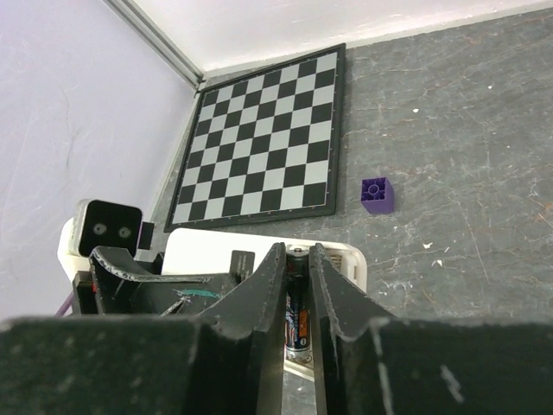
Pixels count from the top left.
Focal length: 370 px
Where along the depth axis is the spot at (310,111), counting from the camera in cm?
approximately 59.3 centimeters
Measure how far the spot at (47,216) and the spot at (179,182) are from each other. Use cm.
approximately 21.7 centimeters
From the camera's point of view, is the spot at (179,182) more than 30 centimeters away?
yes
